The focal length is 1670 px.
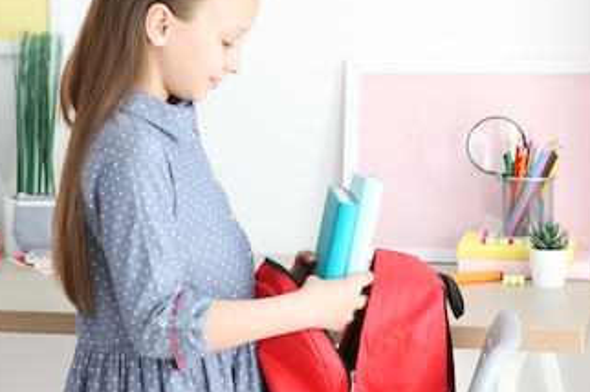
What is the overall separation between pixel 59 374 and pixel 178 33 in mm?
1194

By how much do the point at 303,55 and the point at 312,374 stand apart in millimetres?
900

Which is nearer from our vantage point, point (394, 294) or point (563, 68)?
point (394, 294)

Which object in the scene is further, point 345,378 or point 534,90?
point 534,90

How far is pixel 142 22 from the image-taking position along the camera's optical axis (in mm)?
2038

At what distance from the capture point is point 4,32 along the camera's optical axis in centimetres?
294

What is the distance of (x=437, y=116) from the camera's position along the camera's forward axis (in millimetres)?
2803

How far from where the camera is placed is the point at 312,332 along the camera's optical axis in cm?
208

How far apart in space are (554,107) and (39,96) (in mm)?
882

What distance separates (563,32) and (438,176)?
0.31 metres

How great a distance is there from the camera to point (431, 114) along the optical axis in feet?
9.20

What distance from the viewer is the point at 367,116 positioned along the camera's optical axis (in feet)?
9.28

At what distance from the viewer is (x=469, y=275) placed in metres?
2.59

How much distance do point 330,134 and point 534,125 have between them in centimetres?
35

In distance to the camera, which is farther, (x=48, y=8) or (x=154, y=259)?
(x=48, y=8)

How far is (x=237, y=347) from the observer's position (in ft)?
7.00

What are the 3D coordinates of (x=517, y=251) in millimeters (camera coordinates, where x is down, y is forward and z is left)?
(86, 2605, -344)

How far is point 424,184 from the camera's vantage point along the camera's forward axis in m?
2.81

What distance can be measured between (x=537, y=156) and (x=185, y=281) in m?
0.81

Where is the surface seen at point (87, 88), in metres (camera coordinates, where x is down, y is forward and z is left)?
(-0.13, 2.08, 0.26)

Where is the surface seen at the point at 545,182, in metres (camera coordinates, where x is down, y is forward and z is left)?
(-0.02, 2.66, -0.39)
